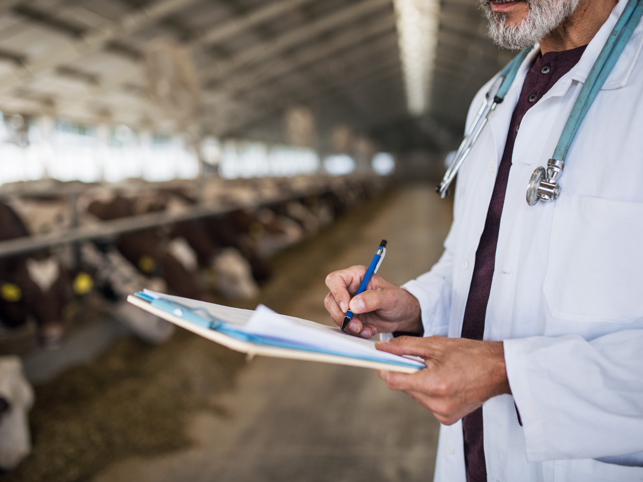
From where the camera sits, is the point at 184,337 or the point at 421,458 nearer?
the point at 421,458

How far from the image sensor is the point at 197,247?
5.23 metres

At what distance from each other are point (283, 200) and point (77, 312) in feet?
21.6

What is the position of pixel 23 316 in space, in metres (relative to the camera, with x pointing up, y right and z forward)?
(-0.49, -1.95, 3.17)

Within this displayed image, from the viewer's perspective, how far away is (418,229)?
10.5 m

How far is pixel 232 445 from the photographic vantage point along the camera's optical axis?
257cm

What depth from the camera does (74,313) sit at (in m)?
3.56

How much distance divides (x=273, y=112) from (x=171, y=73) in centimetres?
1724

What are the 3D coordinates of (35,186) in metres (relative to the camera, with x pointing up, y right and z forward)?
(0.59, -3.11, 5.27)

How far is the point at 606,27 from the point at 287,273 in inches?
224

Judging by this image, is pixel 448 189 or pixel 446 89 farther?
pixel 446 89

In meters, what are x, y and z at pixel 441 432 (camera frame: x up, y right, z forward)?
(-0.48, 0.30, 1.18)

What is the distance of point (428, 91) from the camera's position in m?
29.2

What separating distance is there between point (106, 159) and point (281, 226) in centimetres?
1097

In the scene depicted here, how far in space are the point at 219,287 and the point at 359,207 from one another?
488 inches

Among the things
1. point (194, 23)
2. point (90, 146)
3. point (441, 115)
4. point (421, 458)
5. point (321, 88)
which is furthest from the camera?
point (441, 115)

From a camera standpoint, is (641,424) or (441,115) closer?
(641,424)

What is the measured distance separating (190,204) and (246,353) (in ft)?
10.6

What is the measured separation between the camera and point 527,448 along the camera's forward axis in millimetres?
739

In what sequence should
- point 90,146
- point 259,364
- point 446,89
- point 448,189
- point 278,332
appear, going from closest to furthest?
point 278,332 → point 448,189 → point 259,364 → point 90,146 → point 446,89

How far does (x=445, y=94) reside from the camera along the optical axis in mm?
27492

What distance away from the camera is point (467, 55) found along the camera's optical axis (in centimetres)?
1740

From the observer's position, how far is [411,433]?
104 inches
